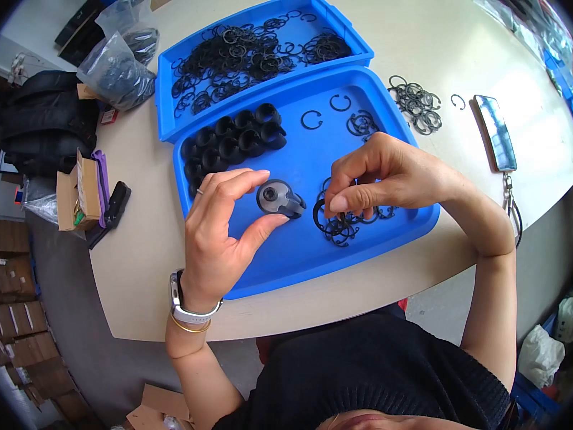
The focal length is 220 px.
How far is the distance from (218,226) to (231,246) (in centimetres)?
3.4

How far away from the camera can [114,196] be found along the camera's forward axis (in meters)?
0.40

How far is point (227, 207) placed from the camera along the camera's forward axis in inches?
6.47

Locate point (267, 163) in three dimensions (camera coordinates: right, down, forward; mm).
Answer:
(-32, -83, 352)

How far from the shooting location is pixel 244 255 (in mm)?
197

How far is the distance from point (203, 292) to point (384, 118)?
1.153 feet

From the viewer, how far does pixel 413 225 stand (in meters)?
0.29

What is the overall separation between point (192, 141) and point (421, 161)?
0.34 m

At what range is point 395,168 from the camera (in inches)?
6.30

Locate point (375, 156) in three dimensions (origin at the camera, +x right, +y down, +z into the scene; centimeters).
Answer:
(7.2, -4.7, 16.4)

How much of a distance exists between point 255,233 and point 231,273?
44 millimetres

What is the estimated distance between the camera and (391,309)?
0.41 metres

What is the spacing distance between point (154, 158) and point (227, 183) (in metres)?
0.34

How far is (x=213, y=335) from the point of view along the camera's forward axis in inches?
13.65

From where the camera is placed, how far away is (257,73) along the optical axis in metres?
0.36

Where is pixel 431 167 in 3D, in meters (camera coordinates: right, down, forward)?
(0.121, -0.039, 0.150)

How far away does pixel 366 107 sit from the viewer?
323mm

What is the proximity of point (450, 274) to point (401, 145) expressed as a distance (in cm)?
27.0
